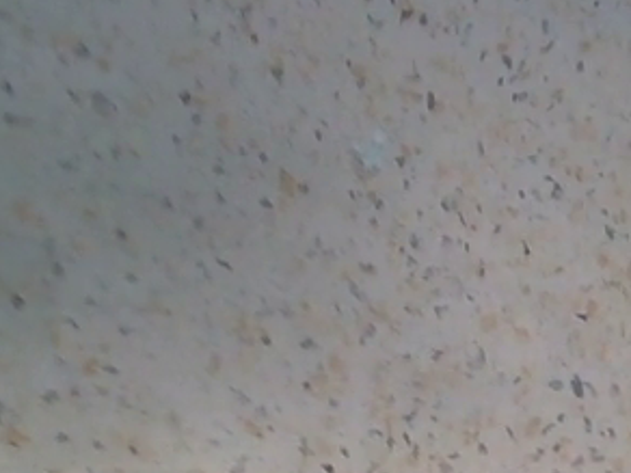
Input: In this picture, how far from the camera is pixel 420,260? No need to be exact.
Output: 7 in
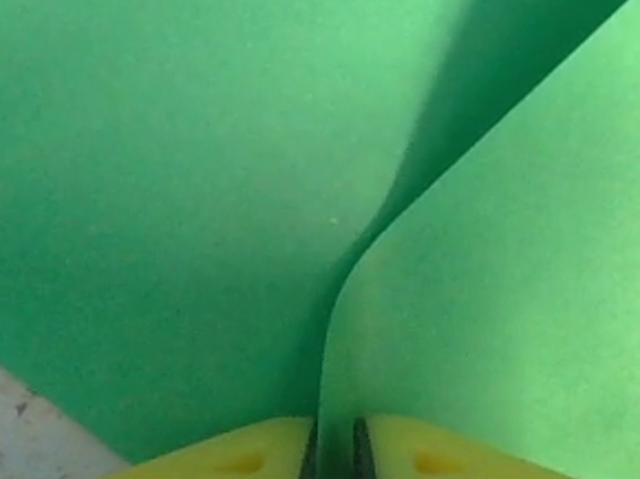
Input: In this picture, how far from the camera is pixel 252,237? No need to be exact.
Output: 3 in
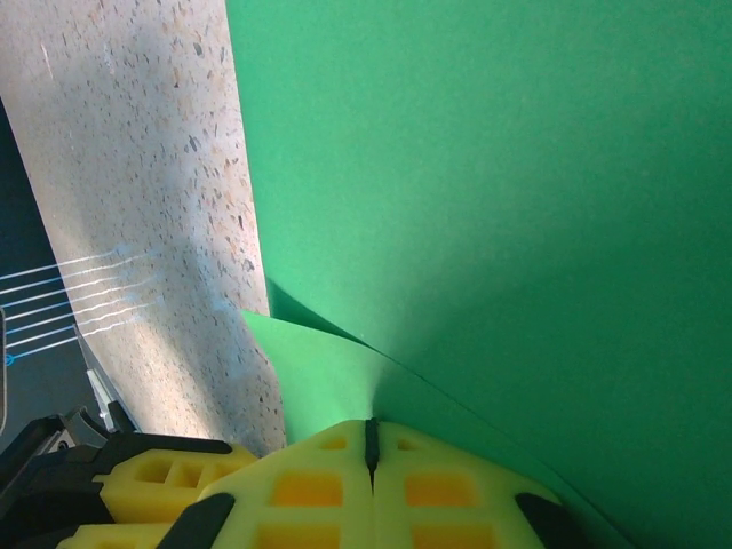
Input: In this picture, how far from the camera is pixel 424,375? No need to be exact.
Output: 3 in
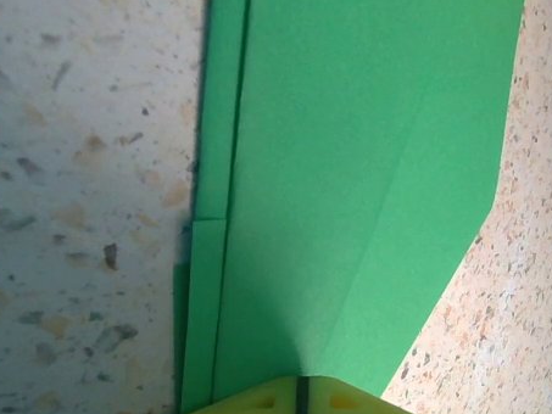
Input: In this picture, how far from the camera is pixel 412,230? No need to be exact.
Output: 4 in
